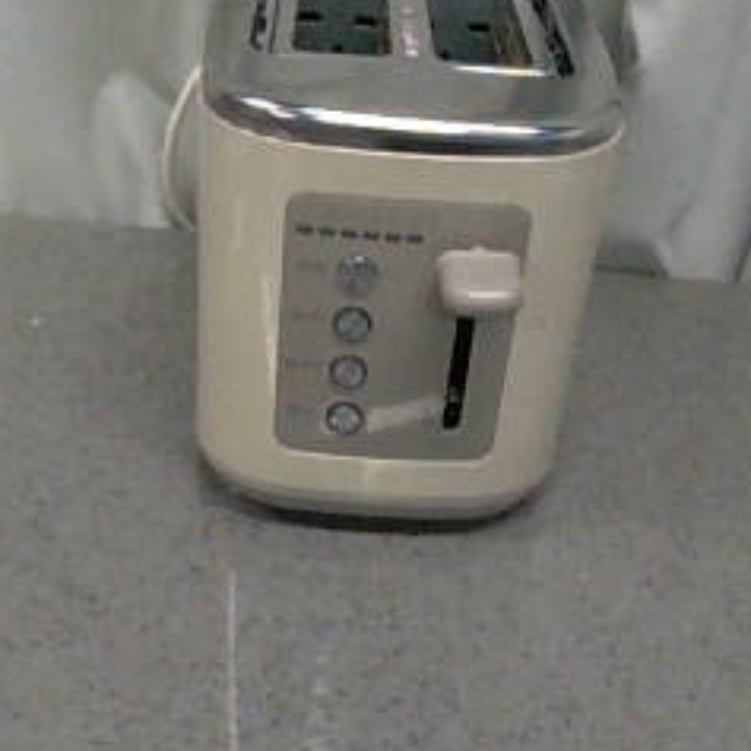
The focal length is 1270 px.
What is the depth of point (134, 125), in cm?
71.2
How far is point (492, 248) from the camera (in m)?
0.438
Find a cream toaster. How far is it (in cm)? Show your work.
Location: (413, 90)
Endpoints: (199, 213), (598, 227)
Size in the image = sqrt((598 - 199)^2 + (227 - 213)^2) = 399 px
Physical size ≈ 14.3 cm
Distance from the camera = focal length * physical size / size in the image = 1270 * 14.3 / 399 = 45.5 cm
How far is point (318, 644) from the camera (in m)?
0.467
